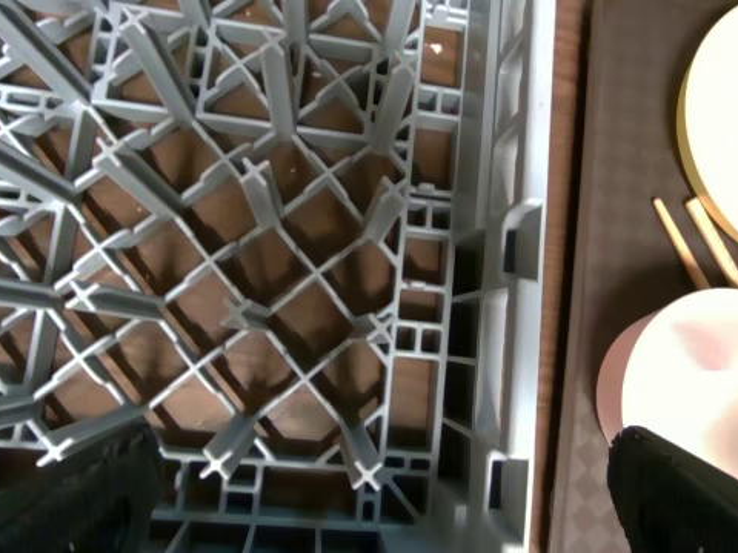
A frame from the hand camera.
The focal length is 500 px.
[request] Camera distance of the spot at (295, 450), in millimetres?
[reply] About 263 mm
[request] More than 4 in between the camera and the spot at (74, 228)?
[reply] Yes
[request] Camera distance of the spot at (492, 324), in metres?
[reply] About 0.216 m
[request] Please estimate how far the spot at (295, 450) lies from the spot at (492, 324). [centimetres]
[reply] About 12.5 cm
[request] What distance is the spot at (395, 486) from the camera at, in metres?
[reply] About 0.255 m
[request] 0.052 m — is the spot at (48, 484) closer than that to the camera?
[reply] No
